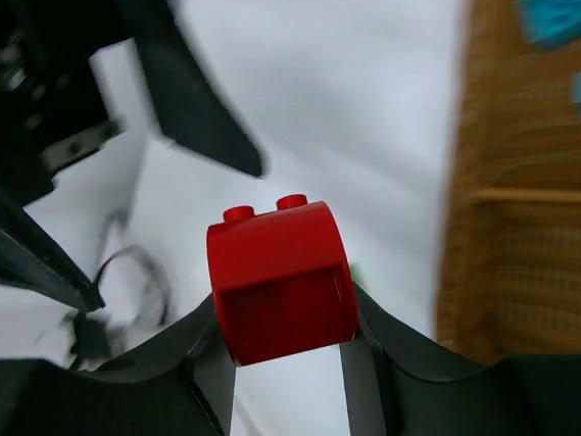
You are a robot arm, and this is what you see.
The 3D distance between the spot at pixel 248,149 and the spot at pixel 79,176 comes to 28.4 in.
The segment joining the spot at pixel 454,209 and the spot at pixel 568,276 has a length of 3.3 in.
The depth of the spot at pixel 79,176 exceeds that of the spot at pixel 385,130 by 16.6 in.
